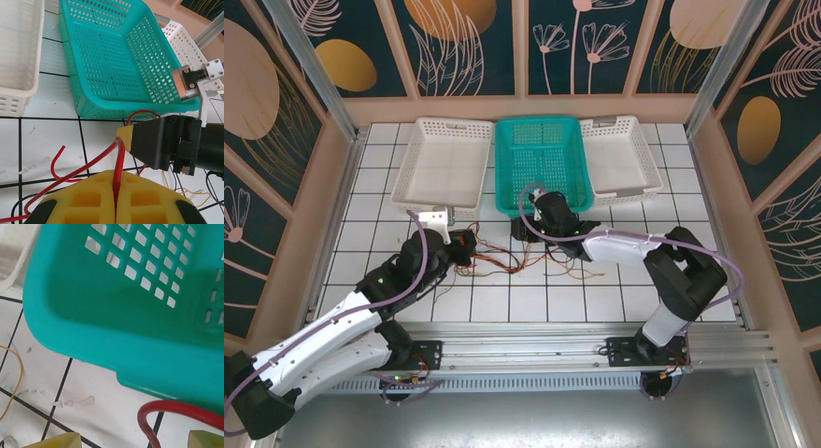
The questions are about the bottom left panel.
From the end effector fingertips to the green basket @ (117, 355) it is 0.037 m.
